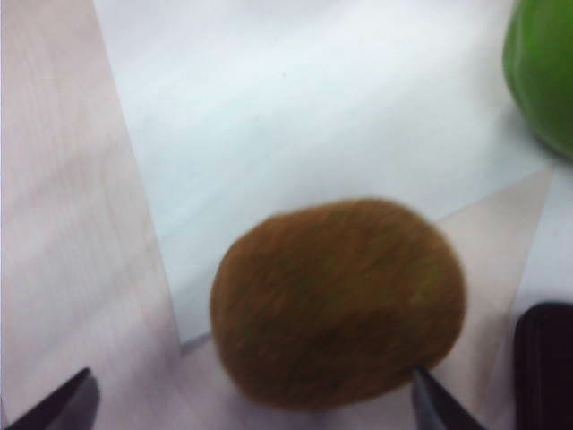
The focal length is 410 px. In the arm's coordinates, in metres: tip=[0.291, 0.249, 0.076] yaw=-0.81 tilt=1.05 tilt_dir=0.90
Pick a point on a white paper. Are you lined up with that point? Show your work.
White paper: pixel (265, 107)
Going straight down, the gripper lands at: (256, 373)
Error right in the image ≈ -0.018 m (measured in the arm's xy plane; from this camera angle, the point appears right of the landing spot)
Error up in the image ≈ 0.123 m
Image right, in the arm's axes = (cos(yaw), sin(yaw)) = (cos(-0.81), sin(-0.81)) = (0.689, -0.724)
Image up, in the arm's axes = (-sin(yaw), cos(yaw)) = (0.724, 0.689)
Move = error right × image right + error up × image up = -0.018 × (0.689, -0.724) + 0.123 × (0.724, 0.689) = (0.077, 0.098) m
Goal = tip + move = (0.291, 0.249) + (0.077, 0.098) = (0.368, 0.347) m
Length of the move = √(0.077² + 0.098²) = 0.125 m
Lined up (within 0.02 m)? 0.125 ≥ 0.02, so no
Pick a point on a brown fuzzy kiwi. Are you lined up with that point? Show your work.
Brown fuzzy kiwi: pixel (337, 296)
Going straight down, the gripper lands at: (256, 373)
Error right in the image ≈ 0.020 m
Error up in the image ≈ 0.015 m
Image right, in the arm's axes = (cos(yaw), sin(yaw)) = (cos(-0.81), sin(-0.81)) = (0.689, -0.724)
Image up, in the arm's axes = (-sin(yaw), cos(yaw)) = (0.724, 0.689)
Move = error right × image right + error up × image up = 0.020 × (0.689, -0.724) + 0.015 × (0.724, 0.689) = (0.025, -0.004) m
Goal = tip + move = (0.291, 0.249) + (0.025, -0.004) = (0.316, 0.245) m
Length of the move = √(0.025² + (-0.004)²) = 0.025 m
Lined up (within 0.02 m)? 0.025 ≥ 0.02, so no
